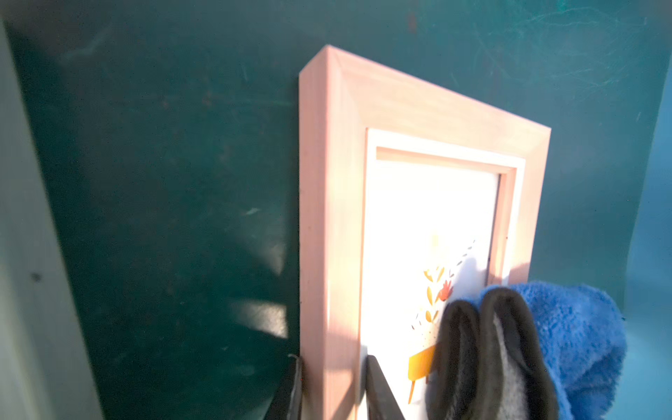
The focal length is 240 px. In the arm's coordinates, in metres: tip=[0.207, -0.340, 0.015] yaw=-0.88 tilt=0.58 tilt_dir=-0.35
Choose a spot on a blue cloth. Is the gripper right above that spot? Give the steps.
Blue cloth: at (577, 314)
Spot straight below the gripper: (333, 349)
Gap right in the image ≈ 0.122 m
Gap up in the image ≈ -0.003 m
Image right, in the arm's axes = (cos(yaw), sin(yaw)) = (cos(-0.88), sin(-0.88)) = (0.637, -0.771)
Image up, in the arm's axes = (-sin(yaw), cos(yaw)) = (0.771, 0.637)
Move = gap right × image right + gap up × image up = 0.122 × (0.637, -0.771) + (-0.003) × (0.771, 0.637) = (0.075, -0.096) m
Goal = tip + move = (0.207, -0.340) + (0.075, -0.096) = (0.282, -0.436) m
Length of the move = √(0.075² + (-0.096)²) = 0.122 m
Lined up (within 0.02 m)? 0.122 ≥ 0.02, so no
